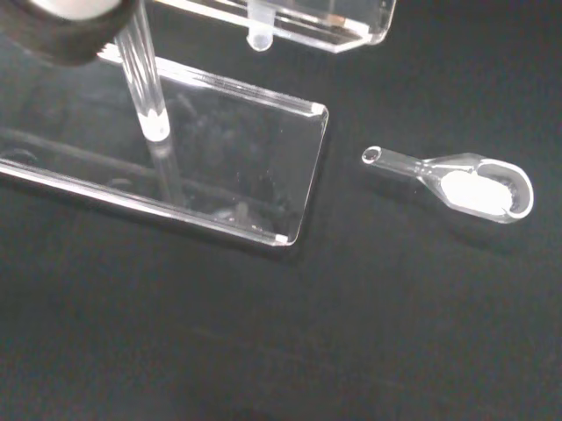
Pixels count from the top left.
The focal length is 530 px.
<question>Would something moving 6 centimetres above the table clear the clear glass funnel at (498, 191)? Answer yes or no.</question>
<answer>yes</answer>
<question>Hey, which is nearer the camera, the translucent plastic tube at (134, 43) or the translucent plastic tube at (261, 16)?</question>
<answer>the translucent plastic tube at (261, 16)</answer>
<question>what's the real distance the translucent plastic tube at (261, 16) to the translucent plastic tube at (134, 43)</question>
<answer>~11.0 centimetres</answer>
